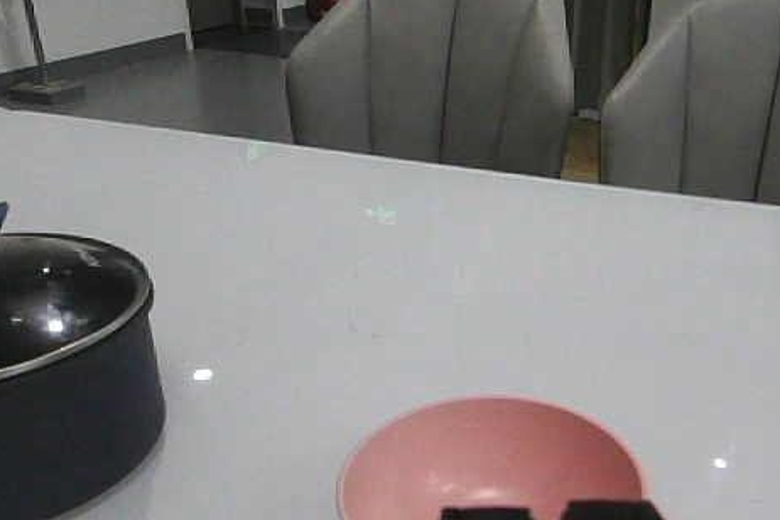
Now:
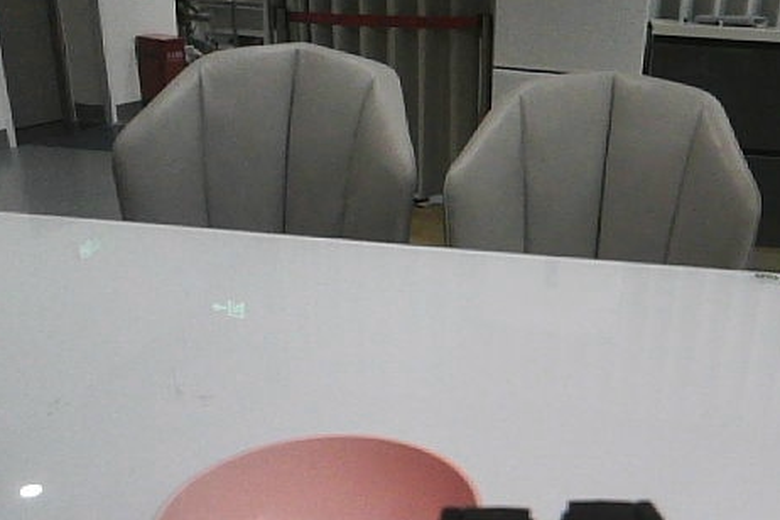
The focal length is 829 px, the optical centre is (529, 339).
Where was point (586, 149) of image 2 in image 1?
[755, 75]
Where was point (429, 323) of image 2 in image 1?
[586, 268]
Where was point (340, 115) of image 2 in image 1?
[501, 36]
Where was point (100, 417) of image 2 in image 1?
[283, 350]
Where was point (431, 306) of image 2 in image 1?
[588, 250]
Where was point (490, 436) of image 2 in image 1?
[646, 397]
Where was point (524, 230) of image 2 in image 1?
[681, 162]
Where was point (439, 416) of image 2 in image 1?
[596, 371]
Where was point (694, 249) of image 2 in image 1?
out of view
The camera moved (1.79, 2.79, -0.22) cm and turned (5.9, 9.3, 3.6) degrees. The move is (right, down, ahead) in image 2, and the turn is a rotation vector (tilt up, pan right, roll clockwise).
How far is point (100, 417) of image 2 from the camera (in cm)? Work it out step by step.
Same point in image 1: (283, 350)
Lens distortion: small
Without the rotation = (283, 350) rotated by (-5.9, -9.3, -3.6) degrees = (129, 461)
Disparity in y = 461 − 417 = 44 px
Pixels from centre = 461 − 339 = 122 px
Depth = (focal length × move down − pixels from centre × move ahead) ÷ disparity = (829 × 2.79 − 122 × (-0.22)) ÷ 44 = (2312.91 − (-26.84)) ÷ 44 = 2339.75 ÷ 44 = 53.2 cm
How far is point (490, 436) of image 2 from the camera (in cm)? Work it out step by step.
Same point in image 1: (646, 397)
Lens distortion: small
Without the rotation = (646, 397) rotated by (-5.9, -9.3, -3.6) degrees = (517, 480)
Disparity in y = 480 − 436 = 44 px
Pixels from centre = 480 − 339 = 141 px
Depth = (focal length × move down − pixels from centre × move ahead) ÷ disparity = (829 × 2.79 − 141 × (-0.22)) ÷ 44 = (2312.91 − (-31.02)) ÷ 44 = 2343.93 ÷ 44 = 53.3 cm
